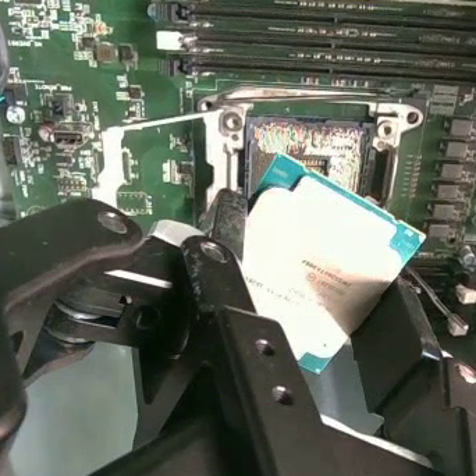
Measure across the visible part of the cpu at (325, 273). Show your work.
Actual span ≈ 4.1 cm
Opposite edges: (247, 216), (372, 307)
Span in the image = sqrt((372 - 247)^2 + (307 - 216)^2) = 155 px
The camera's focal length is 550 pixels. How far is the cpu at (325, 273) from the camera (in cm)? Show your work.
Depth = focal length * actual span / span in the image = 550 * 4.1 / 155 = 14.5 cm
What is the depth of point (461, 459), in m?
0.089
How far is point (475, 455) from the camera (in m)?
0.090
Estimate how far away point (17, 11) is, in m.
0.231
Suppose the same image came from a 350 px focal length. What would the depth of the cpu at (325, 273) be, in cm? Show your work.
Depth = focal length * actual span / span in the image = 350 * 4.1 / 155 = 9.3 cm
